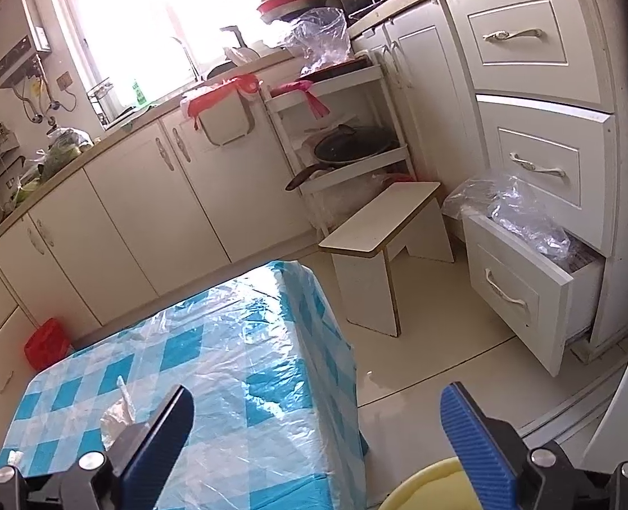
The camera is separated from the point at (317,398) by 9.9in.
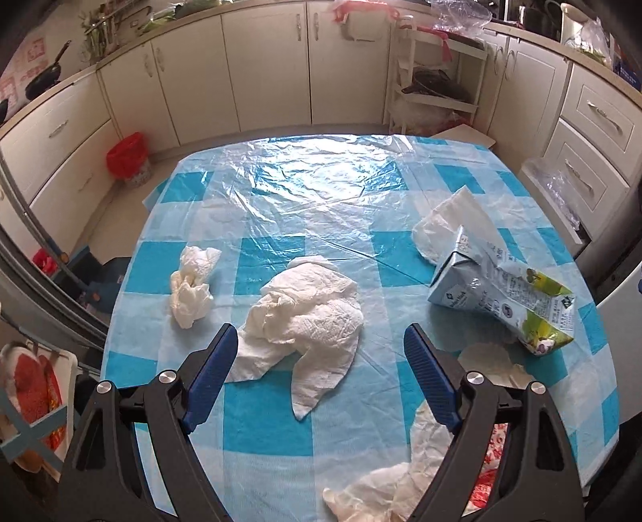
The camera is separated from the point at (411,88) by 28.7in.
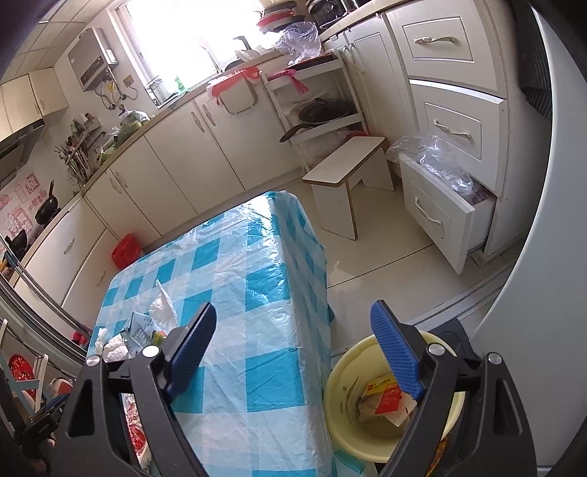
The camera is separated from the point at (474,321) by 17.6in.
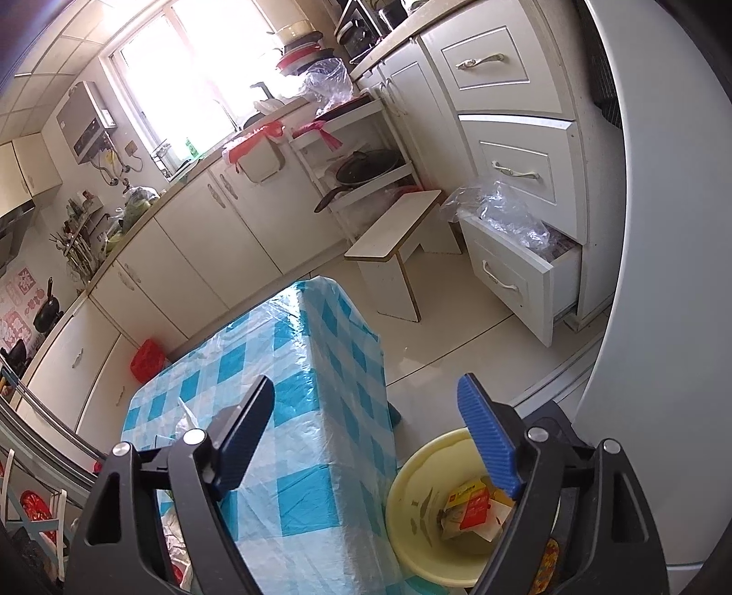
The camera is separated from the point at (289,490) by 7.5in.
